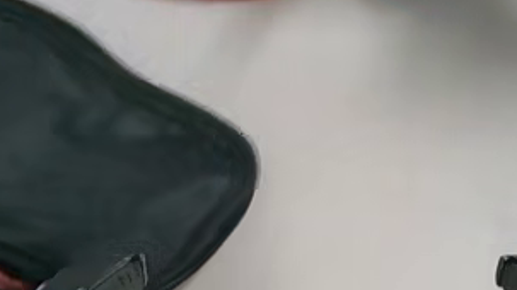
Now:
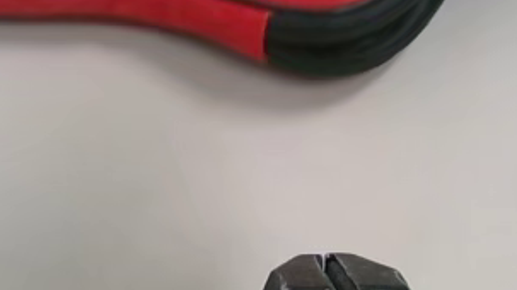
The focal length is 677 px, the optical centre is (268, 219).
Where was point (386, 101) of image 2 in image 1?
out of view
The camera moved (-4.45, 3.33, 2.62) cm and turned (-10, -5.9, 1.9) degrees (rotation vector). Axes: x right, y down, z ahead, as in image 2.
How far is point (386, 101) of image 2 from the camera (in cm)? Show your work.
Same point in image 1: out of view, so can't triangulate
Estimated depth ≈ 21.7 cm
